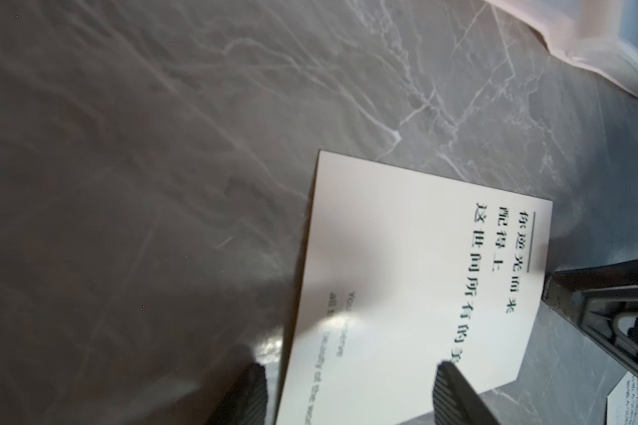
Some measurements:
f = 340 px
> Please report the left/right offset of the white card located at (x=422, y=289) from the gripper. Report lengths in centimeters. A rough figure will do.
To line the gripper up with the white card located at (x=422, y=289), it needs to move 3 centimeters right.
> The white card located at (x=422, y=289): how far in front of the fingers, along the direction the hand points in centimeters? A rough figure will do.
Ignoring sideways offset, the white card located at (x=422, y=289) is ahead of the fingertips along the gripper's axis by 4 centimeters.
